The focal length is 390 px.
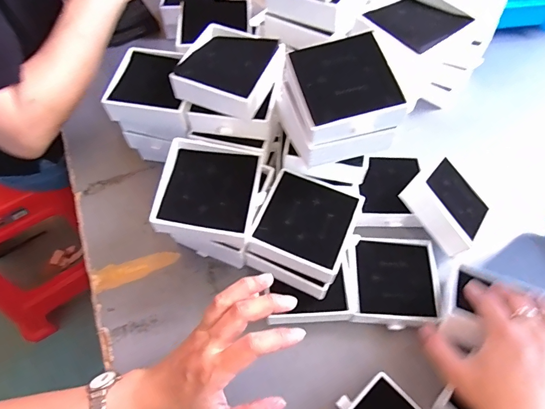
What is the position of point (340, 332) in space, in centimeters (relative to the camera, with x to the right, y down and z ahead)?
(7.2, 13.5, 41.5)

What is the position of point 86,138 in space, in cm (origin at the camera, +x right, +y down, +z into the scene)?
(-26.8, -9.6, 56.6)

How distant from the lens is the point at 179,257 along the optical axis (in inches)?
18.22

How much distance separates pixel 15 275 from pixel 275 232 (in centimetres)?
119.8

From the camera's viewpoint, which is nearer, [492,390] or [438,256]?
[492,390]

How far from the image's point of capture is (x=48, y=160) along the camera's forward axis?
676 mm

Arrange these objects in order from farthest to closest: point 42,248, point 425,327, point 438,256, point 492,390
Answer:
point 42,248 > point 438,256 > point 425,327 > point 492,390

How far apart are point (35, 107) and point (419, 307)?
47.8 cm

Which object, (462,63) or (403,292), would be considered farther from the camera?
(462,63)

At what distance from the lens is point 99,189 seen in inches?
20.39

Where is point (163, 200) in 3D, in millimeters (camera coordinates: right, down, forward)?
(-100, -3, 360)

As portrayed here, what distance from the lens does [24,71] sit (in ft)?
1.46

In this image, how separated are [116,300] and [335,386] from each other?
0.830 feet

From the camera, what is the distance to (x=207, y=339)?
31.2cm

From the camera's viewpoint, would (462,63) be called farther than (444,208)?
Yes

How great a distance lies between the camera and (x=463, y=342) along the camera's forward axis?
1.153 ft

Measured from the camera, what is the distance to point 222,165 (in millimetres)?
384

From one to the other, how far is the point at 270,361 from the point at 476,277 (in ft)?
0.76

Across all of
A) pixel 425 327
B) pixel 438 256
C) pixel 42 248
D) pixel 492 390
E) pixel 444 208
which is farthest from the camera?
pixel 42 248

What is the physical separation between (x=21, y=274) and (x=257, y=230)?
3.863ft

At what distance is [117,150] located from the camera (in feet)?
1.78

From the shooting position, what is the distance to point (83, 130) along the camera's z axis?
0.57 meters

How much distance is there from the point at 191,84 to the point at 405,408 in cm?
36.7
